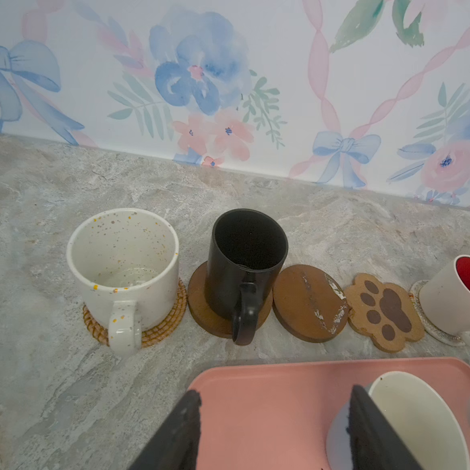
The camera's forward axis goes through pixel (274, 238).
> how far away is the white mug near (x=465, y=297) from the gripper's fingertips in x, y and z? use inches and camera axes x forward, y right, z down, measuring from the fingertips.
(10.3, 10.1, 0.5)
